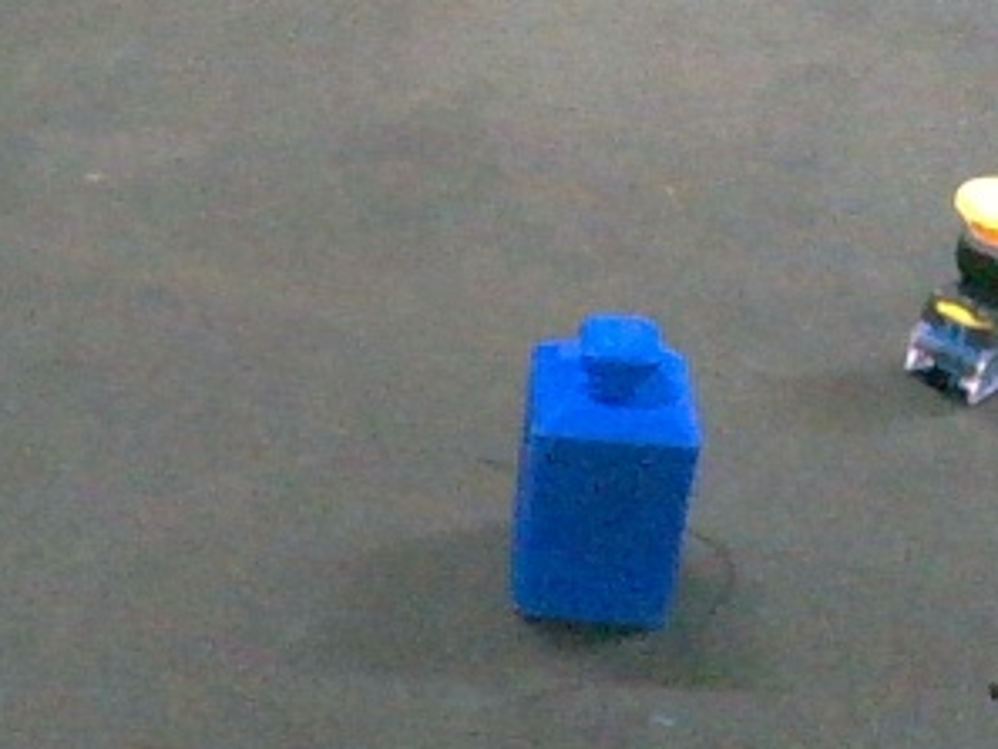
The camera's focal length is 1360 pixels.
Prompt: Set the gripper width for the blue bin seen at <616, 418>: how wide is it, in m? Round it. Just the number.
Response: 0.05

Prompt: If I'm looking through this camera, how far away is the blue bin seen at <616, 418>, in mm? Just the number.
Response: 379

